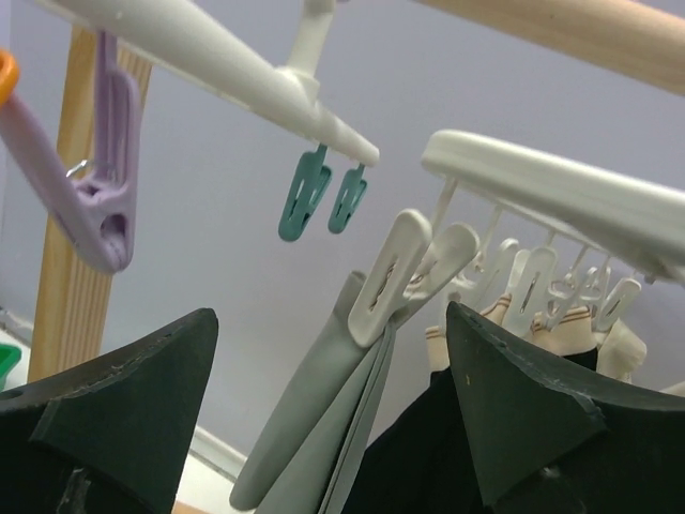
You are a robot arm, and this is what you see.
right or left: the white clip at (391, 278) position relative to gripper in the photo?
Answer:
right
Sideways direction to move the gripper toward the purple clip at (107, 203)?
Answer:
left
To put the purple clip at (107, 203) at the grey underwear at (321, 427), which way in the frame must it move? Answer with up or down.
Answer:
down
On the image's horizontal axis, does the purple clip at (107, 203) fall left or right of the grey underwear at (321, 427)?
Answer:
left
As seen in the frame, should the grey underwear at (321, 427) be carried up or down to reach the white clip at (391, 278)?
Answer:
up
